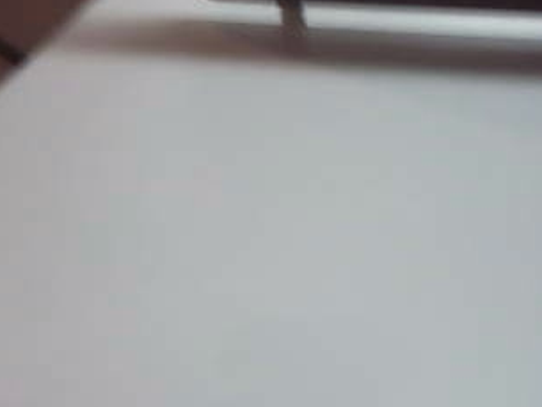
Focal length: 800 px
Please estimate how far the surface at (439,299) lies from the surface at (439,176). No need to be exact. Tell me briefly.
=> Somewhere around 130 mm.
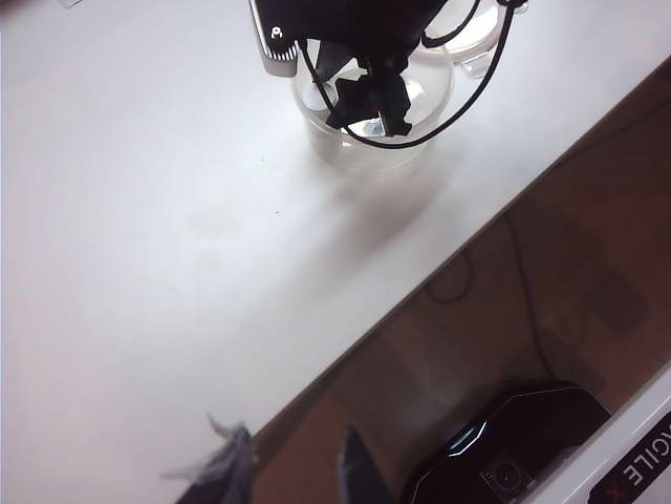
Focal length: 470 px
Please estimate how far the surface at (479,135) lies from the surface at (330,41). No need to be exact. Tell me briefly.
=> Somewhere around 235 mm.
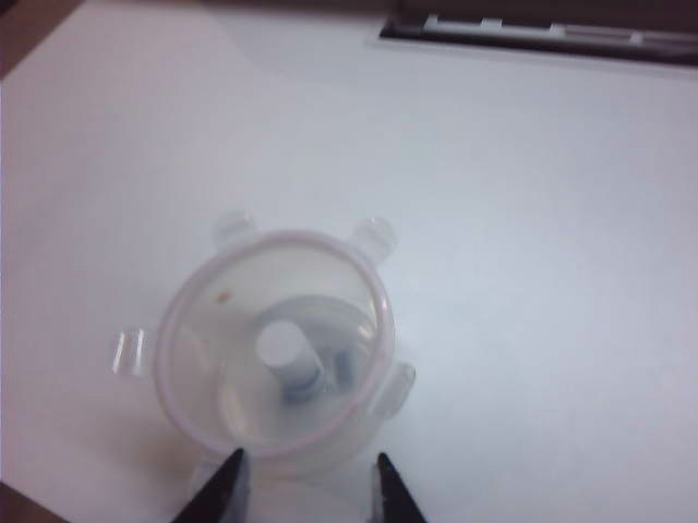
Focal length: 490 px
Please estimate how far the surface at (543,28) lies from the surface at (371,475). No need to be exact. Tell me briefly.
=> Somewhere around 477 mm.
